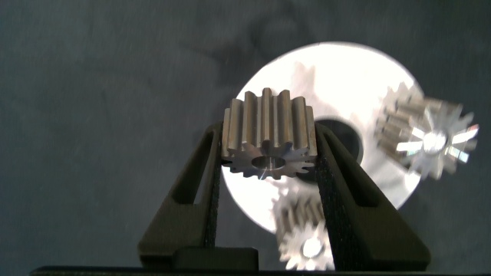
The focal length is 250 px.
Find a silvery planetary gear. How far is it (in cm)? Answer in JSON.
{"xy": [425, 133], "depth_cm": 13.0}
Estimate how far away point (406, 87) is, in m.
0.152
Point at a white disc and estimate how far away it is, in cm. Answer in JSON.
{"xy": [341, 73], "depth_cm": 15.0}
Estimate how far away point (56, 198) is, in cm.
18.9
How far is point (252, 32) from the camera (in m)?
0.151
